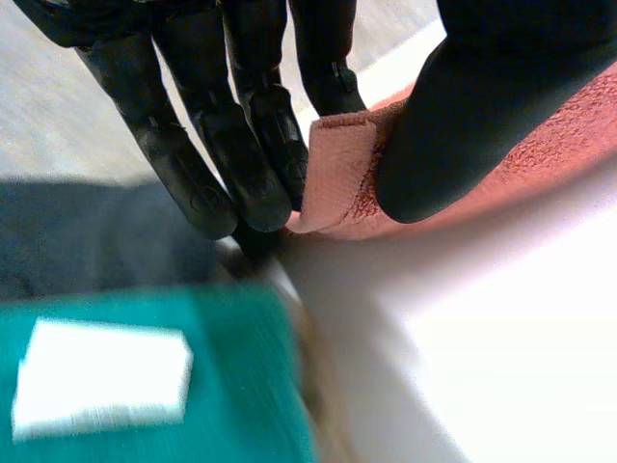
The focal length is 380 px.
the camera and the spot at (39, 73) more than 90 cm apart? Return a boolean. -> false
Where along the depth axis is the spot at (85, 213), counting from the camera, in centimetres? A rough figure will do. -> 26 cm
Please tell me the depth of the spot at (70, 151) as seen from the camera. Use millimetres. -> 517 mm
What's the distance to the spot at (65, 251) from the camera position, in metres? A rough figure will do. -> 0.25 m
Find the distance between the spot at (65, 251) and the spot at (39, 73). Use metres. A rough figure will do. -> 0.37 m
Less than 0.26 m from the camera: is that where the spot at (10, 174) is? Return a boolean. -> false
